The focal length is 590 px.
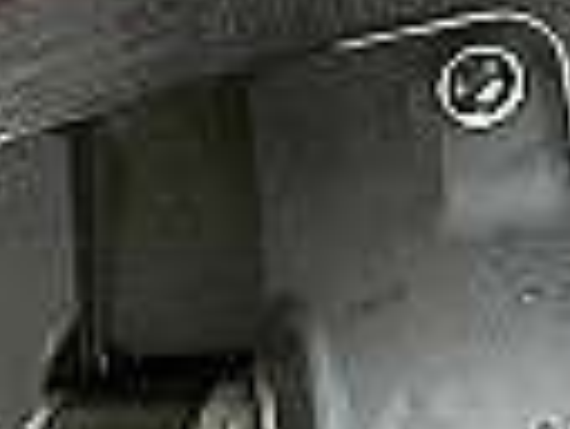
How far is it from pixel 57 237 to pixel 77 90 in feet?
1.272

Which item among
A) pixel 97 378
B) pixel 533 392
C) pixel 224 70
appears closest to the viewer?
pixel 533 392

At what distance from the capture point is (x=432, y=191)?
0.414m

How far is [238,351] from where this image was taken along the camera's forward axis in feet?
1.583

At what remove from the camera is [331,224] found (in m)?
0.438

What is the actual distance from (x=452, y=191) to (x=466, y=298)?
0.074 meters

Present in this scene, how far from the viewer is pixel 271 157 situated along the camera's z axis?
1.521ft

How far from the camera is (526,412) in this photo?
0.380m

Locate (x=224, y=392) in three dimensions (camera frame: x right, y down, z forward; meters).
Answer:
(-0.043, 0.126, 0.407)

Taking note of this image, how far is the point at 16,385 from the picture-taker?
529 millimetres

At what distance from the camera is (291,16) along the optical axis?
29.25 inches

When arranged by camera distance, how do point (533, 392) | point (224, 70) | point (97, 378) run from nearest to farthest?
point (533, 392), point (97, 378), point (224, 70)

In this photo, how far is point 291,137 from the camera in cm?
45.9

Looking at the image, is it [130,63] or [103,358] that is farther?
[130,63]

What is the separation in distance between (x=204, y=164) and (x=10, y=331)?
24.2 cm

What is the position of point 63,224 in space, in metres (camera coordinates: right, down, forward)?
(-0.204, 0.009, 0.533)

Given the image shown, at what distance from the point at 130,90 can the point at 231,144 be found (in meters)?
0.361

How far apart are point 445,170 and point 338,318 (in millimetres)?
129

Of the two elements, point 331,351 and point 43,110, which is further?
point 43,110

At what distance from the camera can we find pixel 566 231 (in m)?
0.381

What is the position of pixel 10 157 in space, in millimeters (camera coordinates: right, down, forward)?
(-268, -55, 565)

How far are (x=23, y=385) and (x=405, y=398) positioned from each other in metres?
0.348

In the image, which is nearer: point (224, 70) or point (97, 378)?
point (97, 378)
